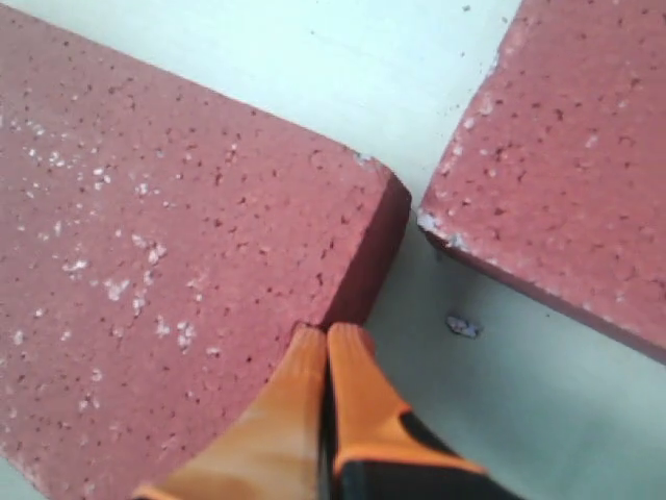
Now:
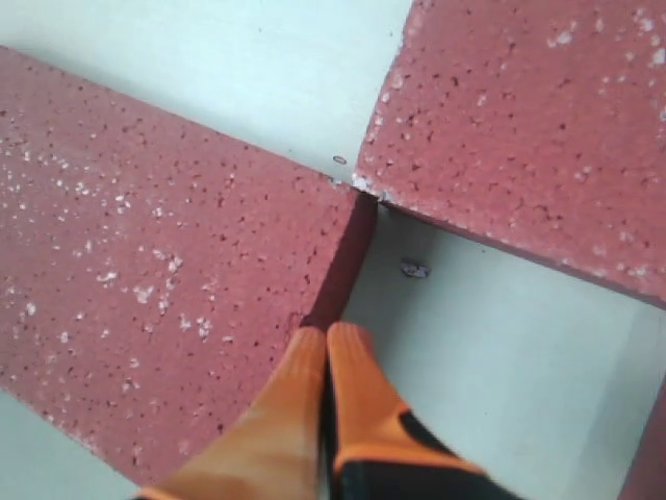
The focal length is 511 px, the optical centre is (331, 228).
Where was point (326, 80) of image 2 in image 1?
[382, 98]
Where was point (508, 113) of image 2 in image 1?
[624, 160]
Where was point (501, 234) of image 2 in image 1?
[603, 310]
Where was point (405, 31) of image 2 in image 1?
[501, 50]
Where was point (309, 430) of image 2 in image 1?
on the gripper
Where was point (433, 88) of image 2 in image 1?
[531, 119]
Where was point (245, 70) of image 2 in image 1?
[290, 75]
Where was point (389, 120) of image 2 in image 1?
[471, 150]
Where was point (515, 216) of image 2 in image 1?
[624, 288]
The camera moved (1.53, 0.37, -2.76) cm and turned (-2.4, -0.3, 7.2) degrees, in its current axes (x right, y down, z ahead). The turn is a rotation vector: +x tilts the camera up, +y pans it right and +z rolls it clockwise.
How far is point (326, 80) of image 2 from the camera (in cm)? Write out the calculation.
Same point in image 1: (382, 98)
Lens distortion: small
Without the rotation = (382, 98) rotated by (2.4, 0.3, -7.2) degrees = (367, 69)
Shift in x = 367 - 326 = 41 px
Pixels from centre = 367 - 331 = 36 px
Depth = (focal length × move right - pixels from centre × move ahead) / shift = (511 × 1.53 - 36 × (-2.76)) / 41 = (781.83 - (-99.36)) / 41 = 881.19 / 41 = 21.5 cm
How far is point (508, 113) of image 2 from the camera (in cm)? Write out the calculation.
Same point in image 1: (624, 160)
Lens distortion: small
Without the rotation = (624, 160) rotated by (2.4, 0.3, -7.2) degrees = (618, 101)
Shift in x = 618 - 508 = 110 px
Pixels from centre = 618 - 331 = 287 px
Depth = (focal length × move right - pixels from centre × move ahead) / shift = (511 × 1.53 - 287 × (-2.76)) / 110 = (781.83 - (-792.12)) / 110 = 1573.95 / 110 = 14.3 cm
